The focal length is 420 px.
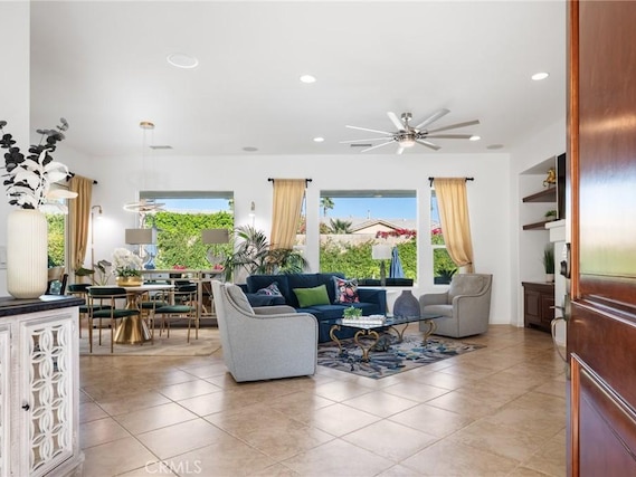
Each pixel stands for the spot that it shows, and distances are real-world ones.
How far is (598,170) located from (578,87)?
31cm

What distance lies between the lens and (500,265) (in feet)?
24.8

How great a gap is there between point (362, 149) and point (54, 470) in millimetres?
6145

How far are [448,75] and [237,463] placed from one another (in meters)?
3.94

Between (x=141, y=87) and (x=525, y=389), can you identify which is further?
(x=141, y=87)

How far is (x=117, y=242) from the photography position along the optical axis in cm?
788

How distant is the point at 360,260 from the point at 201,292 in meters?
2.95

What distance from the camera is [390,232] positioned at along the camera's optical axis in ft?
26.3

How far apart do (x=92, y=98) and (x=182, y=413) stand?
3.84 m

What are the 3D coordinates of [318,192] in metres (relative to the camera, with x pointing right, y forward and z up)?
(0.00, 7.85, 0.85)

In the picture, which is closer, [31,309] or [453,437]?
[31,309]

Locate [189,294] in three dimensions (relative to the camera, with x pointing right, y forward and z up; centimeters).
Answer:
(-201, 664, -88)

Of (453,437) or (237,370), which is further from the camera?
(237,370)

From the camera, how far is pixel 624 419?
0.85 m

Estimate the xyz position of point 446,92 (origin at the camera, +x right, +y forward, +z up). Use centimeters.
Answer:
(146, 474, 166)

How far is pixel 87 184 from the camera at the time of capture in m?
7.65

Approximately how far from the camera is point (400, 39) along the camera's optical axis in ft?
11.7

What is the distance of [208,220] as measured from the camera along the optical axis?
8036mm

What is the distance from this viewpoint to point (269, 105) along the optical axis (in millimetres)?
5240

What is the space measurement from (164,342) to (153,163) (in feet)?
11.8

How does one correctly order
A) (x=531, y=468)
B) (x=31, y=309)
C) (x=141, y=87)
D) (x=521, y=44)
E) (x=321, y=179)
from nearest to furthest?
(x=31, y=309) < (x=531, y=468) < (x=521, y=44) < (x=141, y=87) < (x=321, y=179)

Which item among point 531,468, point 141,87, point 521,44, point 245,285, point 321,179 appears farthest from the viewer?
point 321,179

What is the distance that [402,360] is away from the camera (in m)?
4.77
